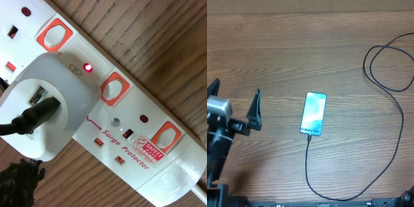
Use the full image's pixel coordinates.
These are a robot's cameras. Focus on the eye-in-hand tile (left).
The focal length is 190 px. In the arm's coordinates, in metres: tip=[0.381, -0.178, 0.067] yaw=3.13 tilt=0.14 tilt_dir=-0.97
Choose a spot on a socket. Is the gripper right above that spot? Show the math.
Socket: at (135, 132)
Going straight down, the gripper lands at: (132, 130)
Error right in the picture ≈ 0.002 m
Error up in the picture ≈ -0.002 m
Picture right, in the arm's axes = (cos(yaw), sin(yaw)) = (cos(3.13), sin(3.13)) = (-1.000, 0.012)
Picture up, in the arm's axes = (-sin(yaw), cos(yaw)) = (-0.012, -1.000)
Move = error right × picture right + error up × picture up = 0.002 × (-1.000, 0.012) + (-0.002) × (-0.012, -1.000) = (-0.002, 0.002) m
Target = tip + move = (0.381, -0.178) + (-0.002, 0.002) = (0.379, -0.176) m
Length of the move = √((-0.002)² + 0.002²) = 0.003 m
Lined up (within 0.02 m)? 0.003 < 0.02, so yes
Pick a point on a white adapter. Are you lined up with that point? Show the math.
White adapter: at (69, 83)
Going straight down, the gripper lands at: (132, 130)
Error right in the picture ≈ -0.033 m
Error up in the picture ≈ 0.041 m
Picture right, in the arm's axes = (cos(yaw), sin(yaw)) = (cos(3.13), sin(3.13)) = (-1.000, 0.012)
Picture up, in the arm's axes = (-sin(yaw), cos(yaw)) = (-0.012, -1.000)
Move = error right × picture right + error up × picture up = -0.033 × (-1.000, 0.012) + 0.041 × (-0.012, -1.000) = (0.033, -0.041) m
Target = tip + move = (0.381, -0.178) + (0.033, -0.041) = (0.414, -0.219) m
Length of the move = √(0.033² + (-0.041)²) = 0.053 m
Lined up (within 0.02 m)? 0.053 ≥ 0.02, so no
